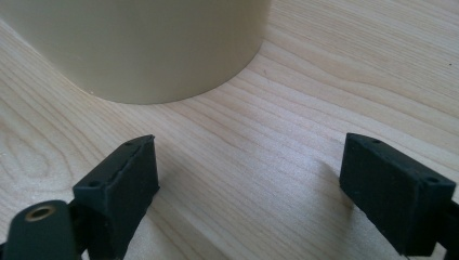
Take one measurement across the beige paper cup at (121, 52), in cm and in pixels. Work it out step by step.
Real size ≈ 10.2 cm
Edges: (40, 52), (256, 52)
Size in pixels = 256 - 40 = 216 px
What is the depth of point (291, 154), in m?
0.11
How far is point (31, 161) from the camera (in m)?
0.11
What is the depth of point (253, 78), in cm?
12.9
